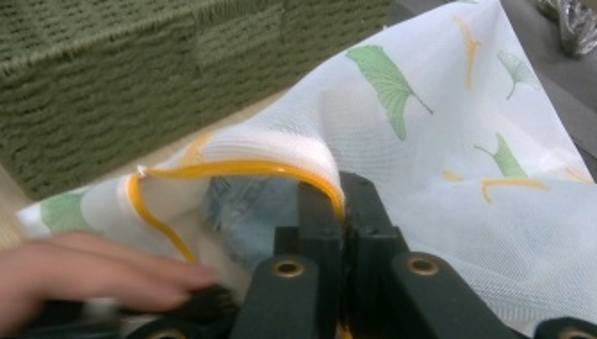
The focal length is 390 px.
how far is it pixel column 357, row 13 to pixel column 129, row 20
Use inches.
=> 9.3 inches
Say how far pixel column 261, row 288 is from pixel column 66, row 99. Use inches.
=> 9.2 inches
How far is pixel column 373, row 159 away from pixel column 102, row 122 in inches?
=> 7.7 inches
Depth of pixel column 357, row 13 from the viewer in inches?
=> 14.9 inches
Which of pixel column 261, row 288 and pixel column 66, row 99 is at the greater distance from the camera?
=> pixel column 66, row 99
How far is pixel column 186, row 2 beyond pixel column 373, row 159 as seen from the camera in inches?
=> 9.9 inches
